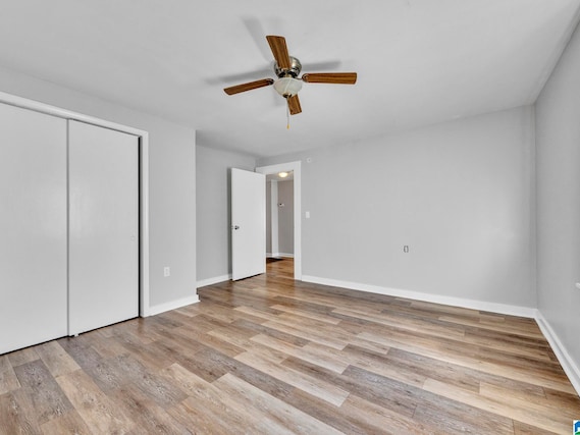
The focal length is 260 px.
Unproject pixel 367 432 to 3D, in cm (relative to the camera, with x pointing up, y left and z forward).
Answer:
(-112, -40, 136)

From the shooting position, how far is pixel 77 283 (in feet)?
8.14

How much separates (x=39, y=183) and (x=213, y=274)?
2720 mm

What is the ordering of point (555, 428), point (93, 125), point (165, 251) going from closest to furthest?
point (555, 428) < point (93, 125) < point (165, 251)

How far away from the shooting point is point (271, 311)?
3137mm

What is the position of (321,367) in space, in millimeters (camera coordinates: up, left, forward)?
(-1122, -234, 1952)

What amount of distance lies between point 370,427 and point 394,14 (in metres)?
2.36

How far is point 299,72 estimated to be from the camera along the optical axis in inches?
81.1

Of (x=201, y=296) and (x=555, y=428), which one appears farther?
(x=201, y=296)

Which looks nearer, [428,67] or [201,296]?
[428,67]

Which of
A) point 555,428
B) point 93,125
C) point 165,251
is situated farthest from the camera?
point 165,251

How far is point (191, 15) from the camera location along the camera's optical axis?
1.55 metres

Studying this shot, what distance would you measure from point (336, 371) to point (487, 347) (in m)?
1.38

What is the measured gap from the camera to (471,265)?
3.22 m

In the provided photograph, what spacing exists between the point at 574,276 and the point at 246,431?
2322mm

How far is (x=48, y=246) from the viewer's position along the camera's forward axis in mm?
2310

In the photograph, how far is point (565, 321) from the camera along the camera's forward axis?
1.98 meters

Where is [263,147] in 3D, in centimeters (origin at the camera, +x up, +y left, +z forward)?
(121, 46, 445)

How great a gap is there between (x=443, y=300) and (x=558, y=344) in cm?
130

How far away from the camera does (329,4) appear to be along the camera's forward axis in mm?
1487

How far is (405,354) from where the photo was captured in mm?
2153

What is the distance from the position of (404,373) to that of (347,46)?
2.37 meters

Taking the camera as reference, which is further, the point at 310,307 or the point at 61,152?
the point at 310,307
